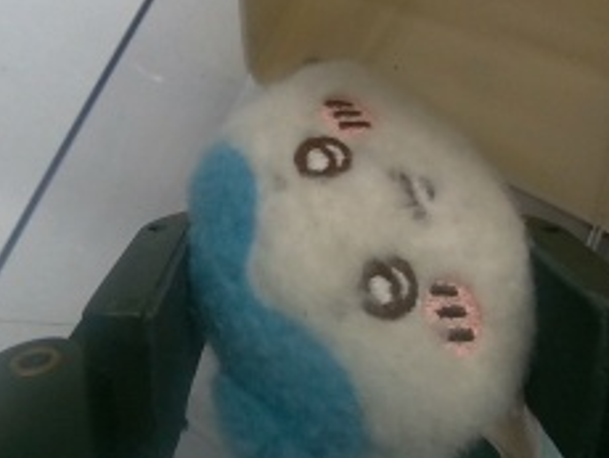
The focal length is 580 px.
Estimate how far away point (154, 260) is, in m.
0.08
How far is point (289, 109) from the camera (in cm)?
7.3
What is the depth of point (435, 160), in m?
0.07
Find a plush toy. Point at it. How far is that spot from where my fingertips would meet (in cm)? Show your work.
Where the fingertips would meet: at (341, 255), depth ≈ 11.2 cm
Plush toy: at (361, 268), depth ≈ 6.4 cm
Forward = object depth - fingertip depth = 6.4 - 11.2 = -4.8 cm
Right of the fingertips ≈ -0.2 cm
Down from the fingertips ≈ -0.1 cm
Distance = √(forward² + right² + down²) = √((-4.8)² + (-0.2)² + (-0.1)²) = 4.8 cm
